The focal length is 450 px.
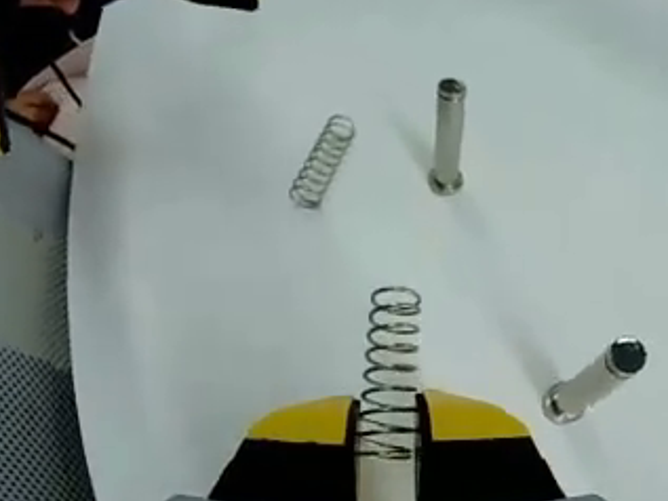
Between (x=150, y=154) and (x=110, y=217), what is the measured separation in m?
0.049

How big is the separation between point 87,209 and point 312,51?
0.599 feet

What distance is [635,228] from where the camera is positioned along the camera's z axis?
0.177m

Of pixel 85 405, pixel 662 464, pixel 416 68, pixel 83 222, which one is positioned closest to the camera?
pixel 662 464

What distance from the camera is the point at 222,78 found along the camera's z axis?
0.937ft

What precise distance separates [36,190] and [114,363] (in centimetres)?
13.2

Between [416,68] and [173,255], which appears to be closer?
[173,255]

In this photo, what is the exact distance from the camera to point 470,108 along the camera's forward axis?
236 millimetres

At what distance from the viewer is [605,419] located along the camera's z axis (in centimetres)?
13.6

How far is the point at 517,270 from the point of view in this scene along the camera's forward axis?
0.177 m

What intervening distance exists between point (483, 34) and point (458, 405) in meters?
0.272

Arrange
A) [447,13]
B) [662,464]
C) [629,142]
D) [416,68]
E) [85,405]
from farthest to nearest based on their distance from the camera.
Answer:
[447,13] > [416,68] > [629,142] > [85,405] > [662,464]

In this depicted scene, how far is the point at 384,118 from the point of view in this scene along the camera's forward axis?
24.0cm

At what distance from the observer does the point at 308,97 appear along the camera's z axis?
0.852 ft

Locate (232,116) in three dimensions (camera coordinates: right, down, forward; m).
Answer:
(-0.063, -0.080, 0.259)

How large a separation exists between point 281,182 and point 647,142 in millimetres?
208

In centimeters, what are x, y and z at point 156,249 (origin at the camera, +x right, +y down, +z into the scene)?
(-8.8, 0.1, 21.0)

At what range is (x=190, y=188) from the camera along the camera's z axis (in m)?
0.230

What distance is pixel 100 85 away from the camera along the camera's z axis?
0.312m

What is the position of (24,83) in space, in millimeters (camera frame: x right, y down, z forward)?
(-627, -308, 687)

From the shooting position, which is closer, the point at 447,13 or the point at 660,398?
the point at 660,398

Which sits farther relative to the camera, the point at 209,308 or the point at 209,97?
the point at 209,97

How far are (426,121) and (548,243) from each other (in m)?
0.097
